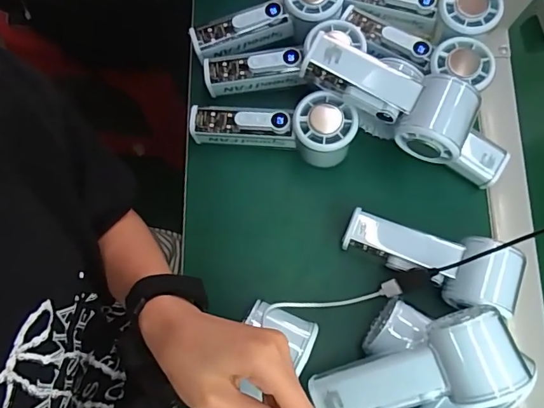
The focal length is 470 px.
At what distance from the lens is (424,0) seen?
1.506 feet

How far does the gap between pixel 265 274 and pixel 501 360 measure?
8.32 inches

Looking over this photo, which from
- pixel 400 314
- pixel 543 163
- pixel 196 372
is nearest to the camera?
pixel 196 372

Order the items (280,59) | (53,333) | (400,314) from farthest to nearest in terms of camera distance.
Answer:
(280,59) → (400,314) → (53,333)

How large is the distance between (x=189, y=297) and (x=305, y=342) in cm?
10.7

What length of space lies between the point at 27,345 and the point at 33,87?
0.535 ft

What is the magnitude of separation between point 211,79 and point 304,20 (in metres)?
0.10

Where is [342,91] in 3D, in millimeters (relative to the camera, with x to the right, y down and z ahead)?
(61, -98, 408)

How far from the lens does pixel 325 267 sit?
17.54 inches

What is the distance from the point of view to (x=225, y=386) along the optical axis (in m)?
0.28

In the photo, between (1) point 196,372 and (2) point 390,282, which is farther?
(2) point 390,282

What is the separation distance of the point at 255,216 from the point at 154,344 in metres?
0.19

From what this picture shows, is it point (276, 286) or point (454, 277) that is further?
point (276, 286)

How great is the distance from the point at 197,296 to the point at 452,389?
19.2cm

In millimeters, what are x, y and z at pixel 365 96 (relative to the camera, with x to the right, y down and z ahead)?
(79, -91, 399)

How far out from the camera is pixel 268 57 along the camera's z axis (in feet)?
1.46

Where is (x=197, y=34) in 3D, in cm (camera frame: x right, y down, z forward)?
(-7.3, -16.8, 46.6)

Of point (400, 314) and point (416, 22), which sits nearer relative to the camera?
point (400, 314)

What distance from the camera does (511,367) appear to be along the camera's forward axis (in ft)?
1.06

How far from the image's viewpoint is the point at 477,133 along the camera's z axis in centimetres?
43.8

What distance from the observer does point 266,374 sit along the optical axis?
27.0 centimetres

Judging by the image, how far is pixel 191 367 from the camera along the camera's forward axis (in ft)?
0.91

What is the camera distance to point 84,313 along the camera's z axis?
1.190 feet
